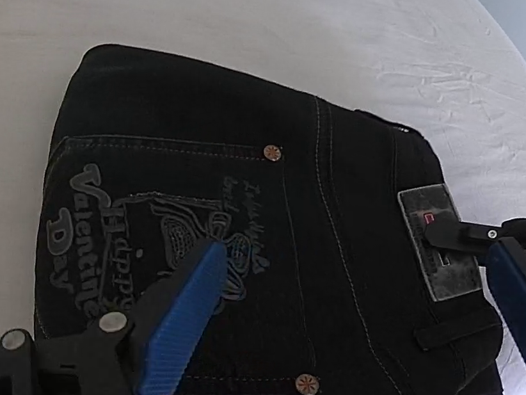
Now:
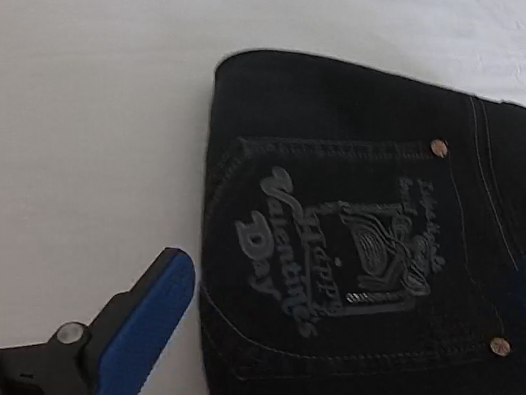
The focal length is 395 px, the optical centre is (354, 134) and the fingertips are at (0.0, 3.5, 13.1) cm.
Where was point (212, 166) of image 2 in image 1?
[49, 163]
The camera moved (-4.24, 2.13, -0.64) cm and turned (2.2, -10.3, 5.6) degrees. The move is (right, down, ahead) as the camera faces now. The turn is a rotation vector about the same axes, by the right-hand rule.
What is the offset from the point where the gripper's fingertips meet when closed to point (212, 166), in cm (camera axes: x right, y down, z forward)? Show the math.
Same point in image 1: (49, 163)
Lens distortion: too large to triangulate
Estimated depth ≈ 20.5 cm
Right of the camera ≈ -7.8 cm
Down from the camera ≈ 1.8 cm
Offset = (right, down, depth) - fingertips = (-7.8, 1.8, 20.5) - (0.0, 3.5, 13.1) = (-7.8, -1.7, 7.4) cm
If I closed now, would that point be between the fingertips? no
